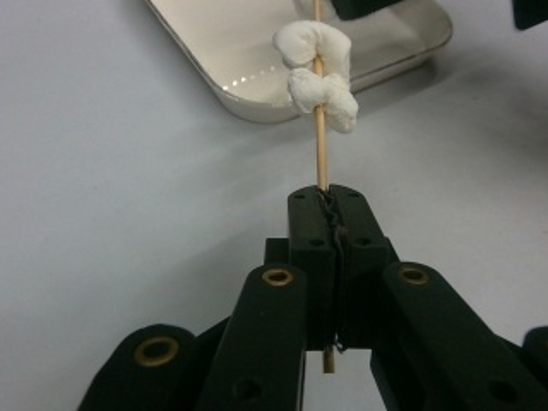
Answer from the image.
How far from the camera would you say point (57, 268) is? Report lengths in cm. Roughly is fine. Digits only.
14
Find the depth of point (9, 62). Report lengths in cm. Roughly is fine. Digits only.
19
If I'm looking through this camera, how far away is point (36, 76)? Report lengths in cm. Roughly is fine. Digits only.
18
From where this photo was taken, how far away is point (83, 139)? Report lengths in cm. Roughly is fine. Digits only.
17
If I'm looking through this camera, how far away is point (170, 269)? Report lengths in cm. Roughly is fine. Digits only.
14
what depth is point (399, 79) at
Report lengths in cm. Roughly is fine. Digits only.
21
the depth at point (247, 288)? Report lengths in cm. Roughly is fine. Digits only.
7
